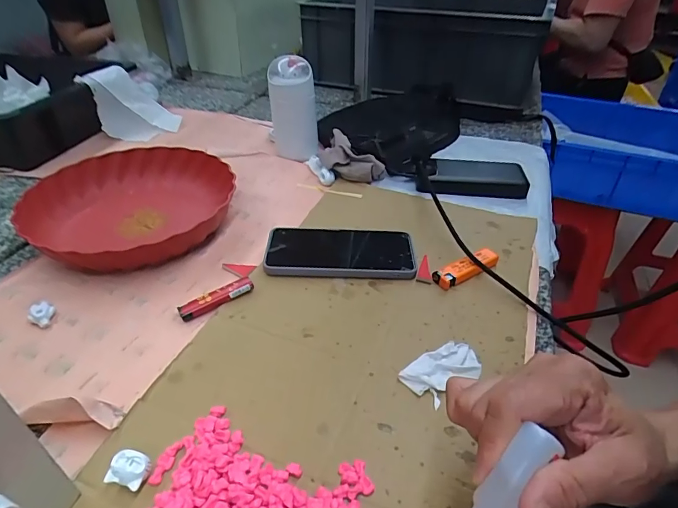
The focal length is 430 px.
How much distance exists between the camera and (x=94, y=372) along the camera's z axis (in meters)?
0.367

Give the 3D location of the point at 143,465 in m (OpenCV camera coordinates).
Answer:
(-0.131, 0.141, 0.287)

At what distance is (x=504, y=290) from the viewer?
44.5cm

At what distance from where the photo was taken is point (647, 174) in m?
1.044

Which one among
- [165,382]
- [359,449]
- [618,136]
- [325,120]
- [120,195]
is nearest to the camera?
[359,449]

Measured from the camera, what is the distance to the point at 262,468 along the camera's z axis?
0.979ft

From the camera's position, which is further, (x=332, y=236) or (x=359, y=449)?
(x=332, y=236)

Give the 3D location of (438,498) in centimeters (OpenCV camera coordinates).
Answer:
(6.7, 16.5, 28.9)

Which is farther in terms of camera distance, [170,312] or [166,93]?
[166,93]

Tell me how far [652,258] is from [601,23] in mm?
875

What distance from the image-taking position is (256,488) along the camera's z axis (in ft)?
0.932

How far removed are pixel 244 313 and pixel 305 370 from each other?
0.294ft

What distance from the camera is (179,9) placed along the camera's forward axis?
3.143ft

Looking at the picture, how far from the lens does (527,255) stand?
0.507 meters

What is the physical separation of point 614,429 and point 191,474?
256 mm

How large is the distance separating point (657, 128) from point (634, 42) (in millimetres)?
522

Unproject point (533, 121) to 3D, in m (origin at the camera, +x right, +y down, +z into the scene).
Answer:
(0.401, -0.273, 0.885)

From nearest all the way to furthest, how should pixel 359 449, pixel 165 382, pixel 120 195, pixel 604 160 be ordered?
1. pixel 359 449
2. pixel 165 382
3. pixel 120 195
4. pixel 604 160

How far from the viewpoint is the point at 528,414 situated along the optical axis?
0.683ft

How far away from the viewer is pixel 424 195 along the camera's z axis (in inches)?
24.13

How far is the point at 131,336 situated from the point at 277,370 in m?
0.143

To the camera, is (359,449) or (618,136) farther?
(618,136)

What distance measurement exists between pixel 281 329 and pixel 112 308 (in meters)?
0.173
